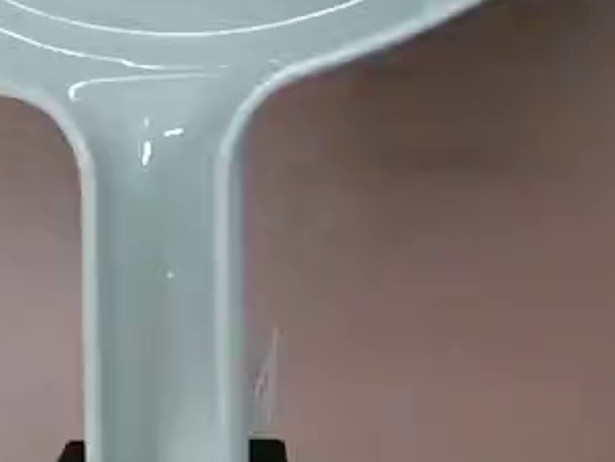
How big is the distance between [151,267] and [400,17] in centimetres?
6.8

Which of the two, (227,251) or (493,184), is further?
(493,184)

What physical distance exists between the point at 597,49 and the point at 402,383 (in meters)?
0.126

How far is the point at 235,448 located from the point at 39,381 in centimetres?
17.5

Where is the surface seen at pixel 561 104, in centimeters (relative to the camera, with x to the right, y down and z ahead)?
(7.9, -4.0, 25.5)

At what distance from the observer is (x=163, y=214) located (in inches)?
5.43

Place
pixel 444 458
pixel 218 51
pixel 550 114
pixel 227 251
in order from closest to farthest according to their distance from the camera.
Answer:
pixel 227 251 < pixel 218 51 < pixel 550 114 < pixel 444 458

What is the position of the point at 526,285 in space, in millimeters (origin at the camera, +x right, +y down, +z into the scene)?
(72, 18, 271)

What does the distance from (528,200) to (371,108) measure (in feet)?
0.193

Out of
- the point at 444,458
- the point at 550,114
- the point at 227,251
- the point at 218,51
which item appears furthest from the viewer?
the point at 444,458

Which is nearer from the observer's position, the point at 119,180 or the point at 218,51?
the point at 119,180

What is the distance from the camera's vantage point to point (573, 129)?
10.14 inches

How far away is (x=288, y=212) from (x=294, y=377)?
0.060 meters

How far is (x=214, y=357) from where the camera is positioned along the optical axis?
0.444 ft

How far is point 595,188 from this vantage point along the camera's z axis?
10.33 inches

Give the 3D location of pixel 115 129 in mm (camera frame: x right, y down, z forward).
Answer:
(-35, -19, 140)

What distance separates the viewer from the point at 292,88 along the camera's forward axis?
0.836 feet

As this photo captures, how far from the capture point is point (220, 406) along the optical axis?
0.133m

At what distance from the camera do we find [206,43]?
0.545 feet

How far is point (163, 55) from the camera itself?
16.1cm

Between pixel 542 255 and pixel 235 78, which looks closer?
pixel 235 78

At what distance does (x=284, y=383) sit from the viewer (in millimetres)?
281

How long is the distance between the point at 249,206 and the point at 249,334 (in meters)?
0.046
